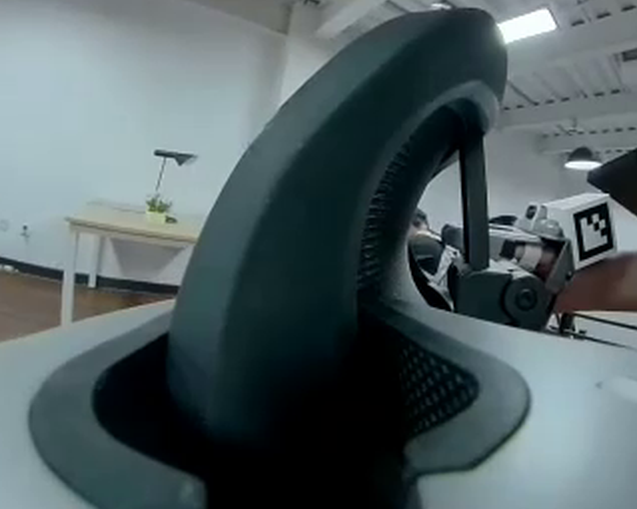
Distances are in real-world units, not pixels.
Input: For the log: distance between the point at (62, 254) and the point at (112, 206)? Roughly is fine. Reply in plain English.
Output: In the real scene, the point at (62, 254) and the point at (112, 206) are separated by 0.7 metres, point to point.
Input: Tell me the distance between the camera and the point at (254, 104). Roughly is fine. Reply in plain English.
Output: From the viewpoint of this photo, the point at (254, 104) is 2.4 metres away.
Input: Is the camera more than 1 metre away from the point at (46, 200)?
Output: Yes
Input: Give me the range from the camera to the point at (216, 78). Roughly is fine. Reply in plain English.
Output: The estimated depth of the point at (216, 78) from the camera is 2.2 metres.
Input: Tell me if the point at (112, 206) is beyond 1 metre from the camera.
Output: Yes
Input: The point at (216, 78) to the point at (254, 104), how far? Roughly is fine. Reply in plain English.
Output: The vector from the point at (216, 78) to the point at (254, 104) has a length of 0.4 metres.
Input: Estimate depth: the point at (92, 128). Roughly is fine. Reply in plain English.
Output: The point at (92, 128) lies at roughly 1.8 metres from the camera.
